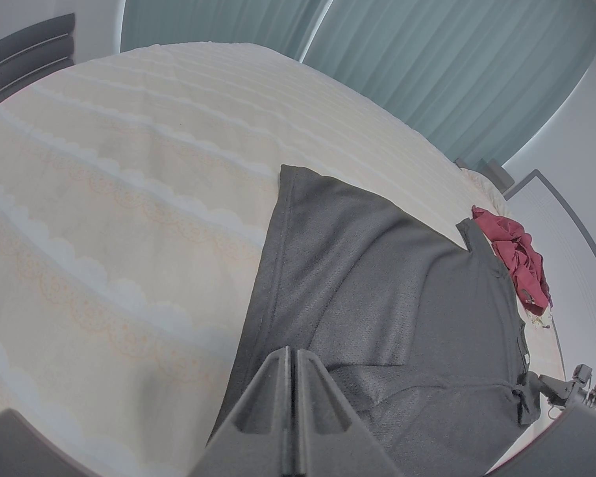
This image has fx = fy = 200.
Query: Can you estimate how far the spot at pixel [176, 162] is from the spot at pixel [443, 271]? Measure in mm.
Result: 331 mm
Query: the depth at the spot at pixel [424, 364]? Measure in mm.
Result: 139 mm
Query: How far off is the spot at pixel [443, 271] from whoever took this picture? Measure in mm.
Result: 238 mm
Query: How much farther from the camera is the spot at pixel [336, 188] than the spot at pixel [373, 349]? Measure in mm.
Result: 79 mm
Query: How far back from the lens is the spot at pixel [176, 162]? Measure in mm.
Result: 161 mm
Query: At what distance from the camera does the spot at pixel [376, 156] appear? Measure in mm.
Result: 382 mm
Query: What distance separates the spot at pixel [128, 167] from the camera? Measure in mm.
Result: 135 mm
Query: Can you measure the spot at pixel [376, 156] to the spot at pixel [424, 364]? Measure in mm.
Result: 365 mm
